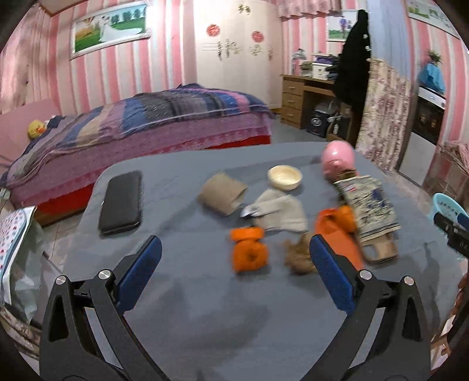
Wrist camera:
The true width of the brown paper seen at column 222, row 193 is 65 mm.
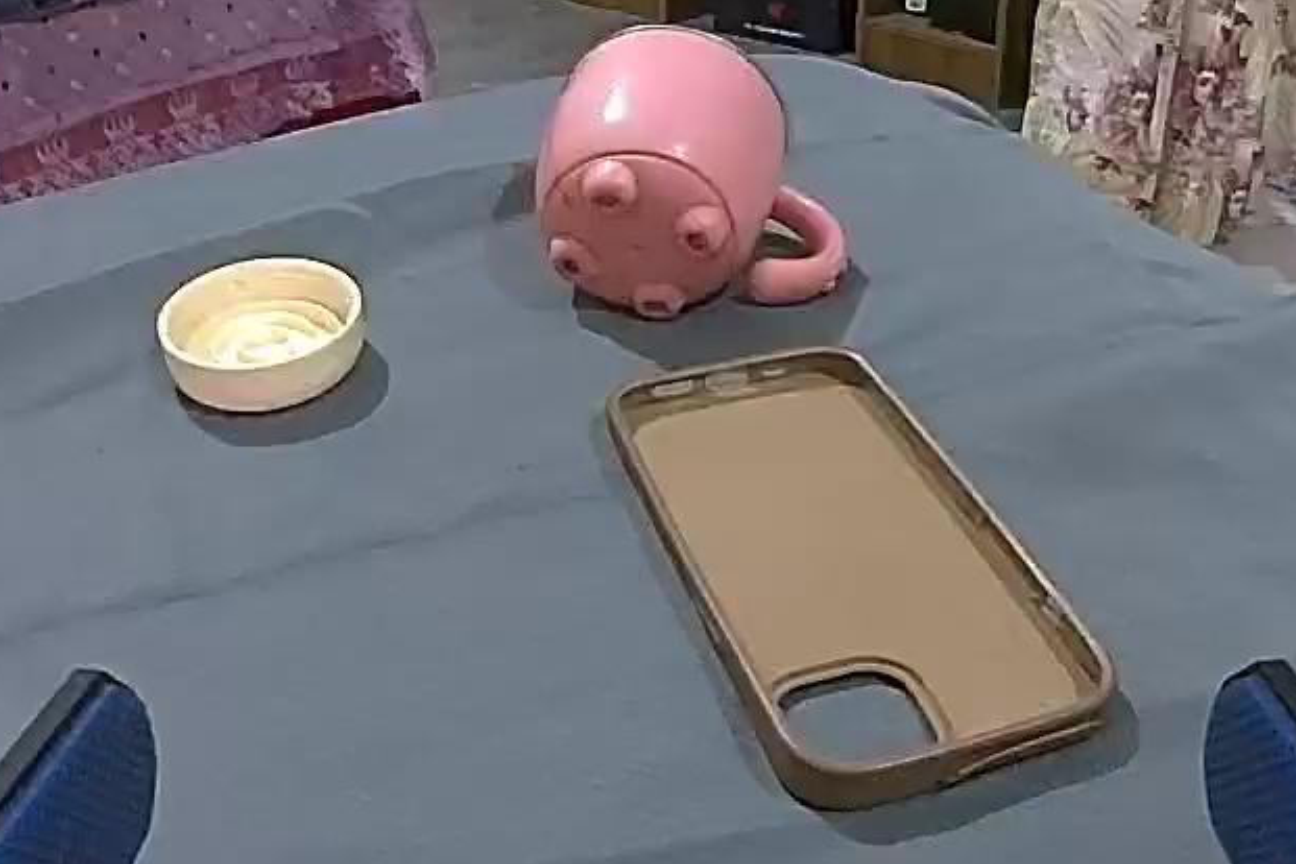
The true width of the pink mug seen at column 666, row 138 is 78 mm.
